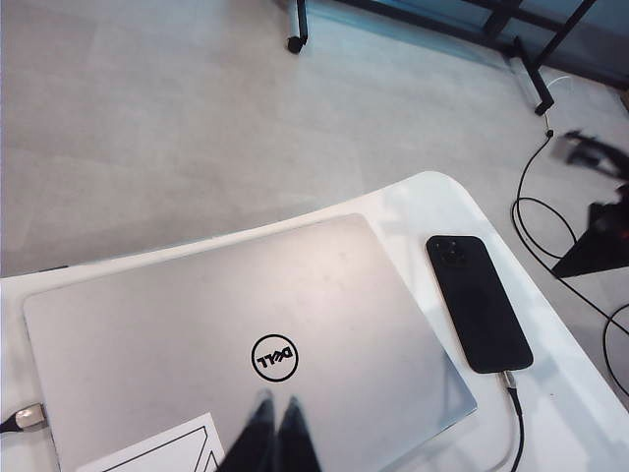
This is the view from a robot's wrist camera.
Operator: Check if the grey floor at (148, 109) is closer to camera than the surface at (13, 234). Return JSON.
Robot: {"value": false}
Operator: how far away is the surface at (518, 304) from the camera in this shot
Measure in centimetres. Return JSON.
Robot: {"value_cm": 52.9}
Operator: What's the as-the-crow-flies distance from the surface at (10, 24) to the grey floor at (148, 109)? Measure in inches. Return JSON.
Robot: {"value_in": 21.0}
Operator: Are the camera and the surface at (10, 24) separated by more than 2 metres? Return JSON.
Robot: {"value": false}
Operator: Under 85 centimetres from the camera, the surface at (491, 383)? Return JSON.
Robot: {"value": true}
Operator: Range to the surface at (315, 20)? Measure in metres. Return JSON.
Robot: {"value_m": 2.065}
